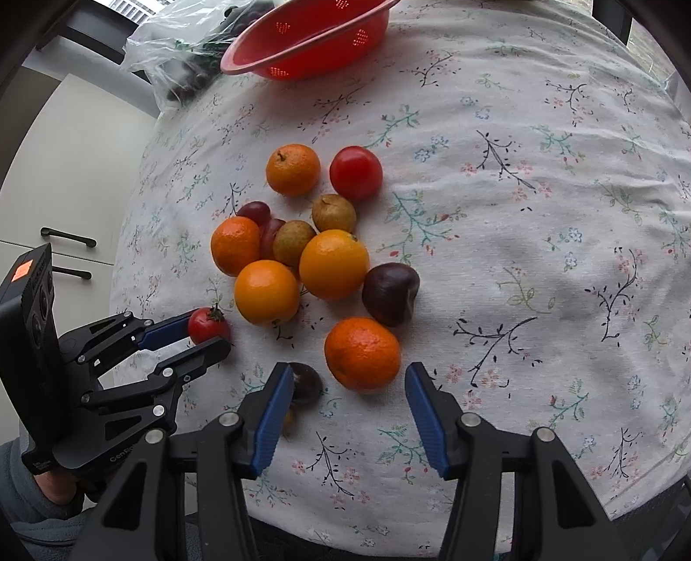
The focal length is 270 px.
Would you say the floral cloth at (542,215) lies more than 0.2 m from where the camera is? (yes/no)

no

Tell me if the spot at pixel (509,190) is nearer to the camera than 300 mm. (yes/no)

yes

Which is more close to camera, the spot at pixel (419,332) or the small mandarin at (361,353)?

The small mandarin at (361,353) sits closer.

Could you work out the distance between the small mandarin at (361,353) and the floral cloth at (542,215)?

I'd say 12 cm.

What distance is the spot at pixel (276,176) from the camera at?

16 cm.

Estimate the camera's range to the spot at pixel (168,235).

Approximately 24 cm.

